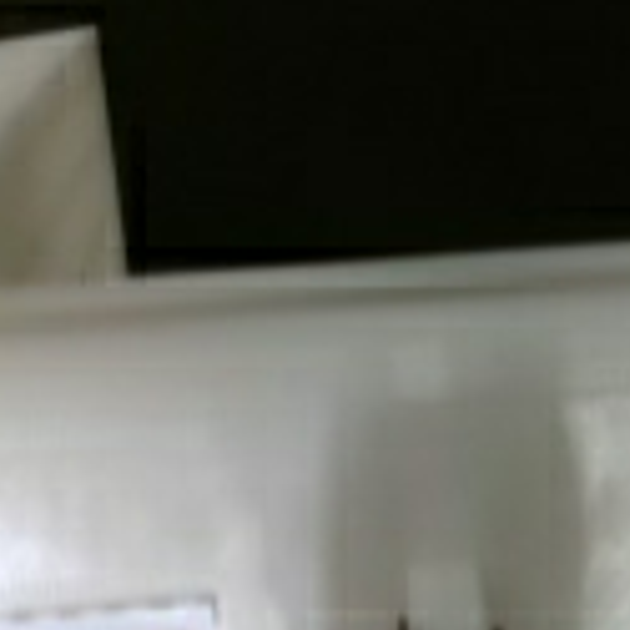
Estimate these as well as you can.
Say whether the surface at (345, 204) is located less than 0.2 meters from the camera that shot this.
Yes.
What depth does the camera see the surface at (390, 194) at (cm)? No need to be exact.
Maybe 14 centimeters.
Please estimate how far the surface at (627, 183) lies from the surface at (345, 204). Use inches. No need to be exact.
I'd say 2 inches.
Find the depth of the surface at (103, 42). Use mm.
Depth: 132 millimeters.
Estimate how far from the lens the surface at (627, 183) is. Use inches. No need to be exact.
About 5 inches from the camera.
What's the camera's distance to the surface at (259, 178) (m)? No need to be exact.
I'd estimate 0.14 meters.
